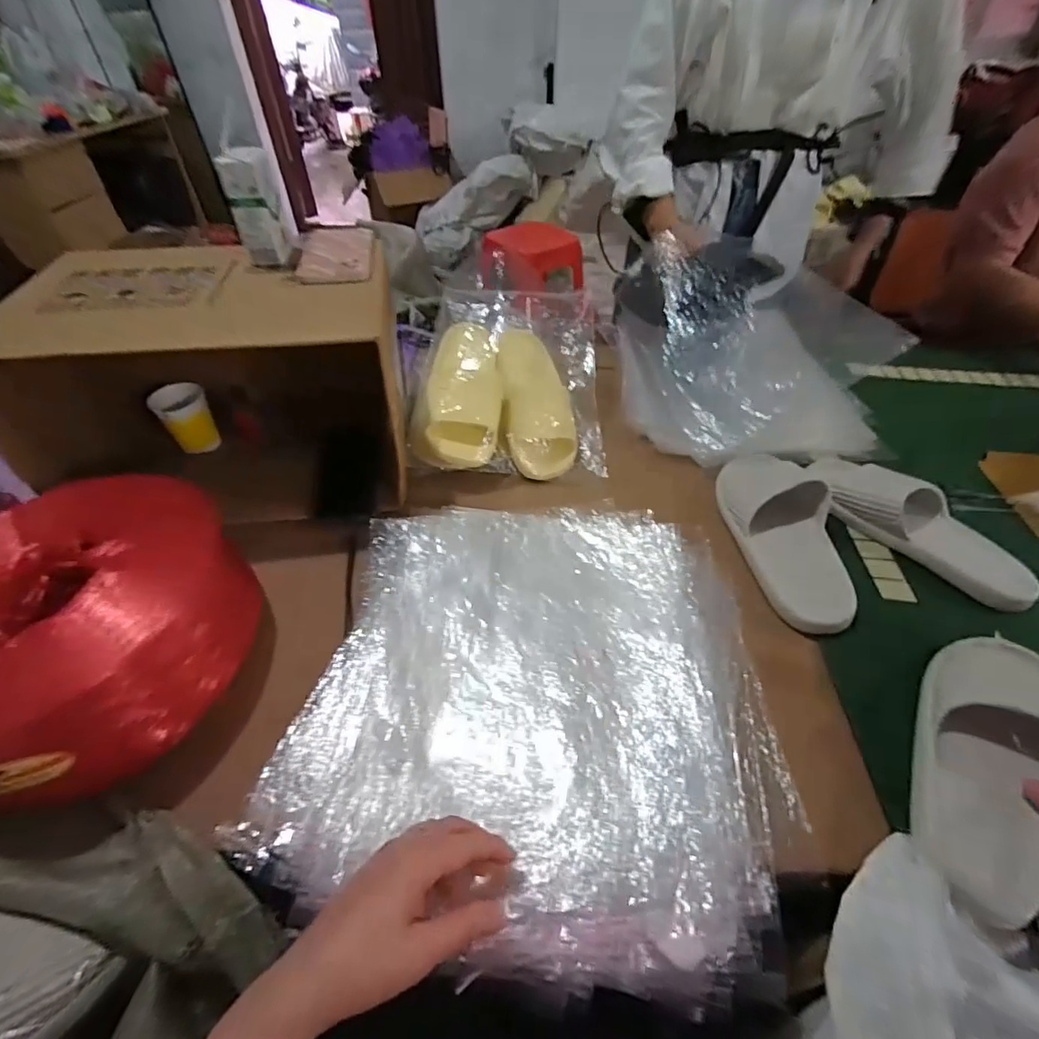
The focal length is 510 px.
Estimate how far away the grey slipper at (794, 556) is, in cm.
61.0
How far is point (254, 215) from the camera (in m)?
0.574
